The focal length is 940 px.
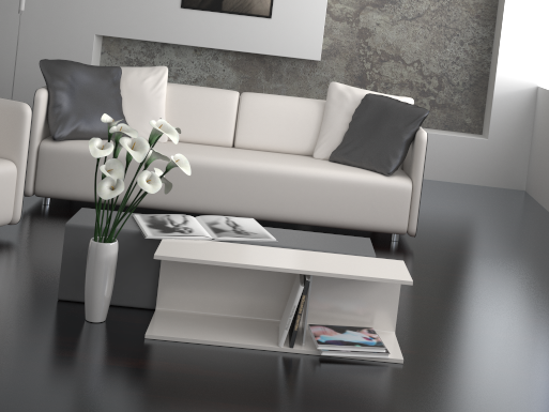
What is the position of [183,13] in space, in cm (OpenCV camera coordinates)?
(-75, -156, 761)

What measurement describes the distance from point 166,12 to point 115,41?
608 millimetres

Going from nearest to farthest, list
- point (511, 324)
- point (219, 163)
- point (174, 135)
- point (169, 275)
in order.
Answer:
point (174, 135) → point (169, 275) → point (511, 324) → point (219, 163)

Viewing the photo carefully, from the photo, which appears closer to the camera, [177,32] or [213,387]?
[213,387]

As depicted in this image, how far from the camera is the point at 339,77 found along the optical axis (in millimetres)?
7924

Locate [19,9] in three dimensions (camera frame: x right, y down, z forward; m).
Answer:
(-1.99, -1.53, 7.34)

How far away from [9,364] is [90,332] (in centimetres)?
41

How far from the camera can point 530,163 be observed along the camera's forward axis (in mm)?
7647

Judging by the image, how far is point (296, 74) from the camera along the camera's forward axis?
7937 millimetres

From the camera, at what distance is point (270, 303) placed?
12.9 feet

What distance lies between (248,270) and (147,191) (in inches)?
25.9

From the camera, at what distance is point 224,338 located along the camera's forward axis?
145 inches

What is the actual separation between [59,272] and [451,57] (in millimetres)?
4536

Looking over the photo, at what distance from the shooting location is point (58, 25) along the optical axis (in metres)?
7.68

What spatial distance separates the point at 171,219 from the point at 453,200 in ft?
11.1

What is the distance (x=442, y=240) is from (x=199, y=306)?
2.22 m

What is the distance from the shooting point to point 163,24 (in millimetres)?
7629

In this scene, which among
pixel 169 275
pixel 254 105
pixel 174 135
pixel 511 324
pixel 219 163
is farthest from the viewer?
pixel 254 105

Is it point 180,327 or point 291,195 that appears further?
point 291,195

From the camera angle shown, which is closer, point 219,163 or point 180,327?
point 180,327

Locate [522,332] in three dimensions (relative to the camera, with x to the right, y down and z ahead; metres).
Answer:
(1.08, 0.54, 4.18)

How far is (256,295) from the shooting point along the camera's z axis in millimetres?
3915

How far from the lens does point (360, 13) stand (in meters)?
7.80
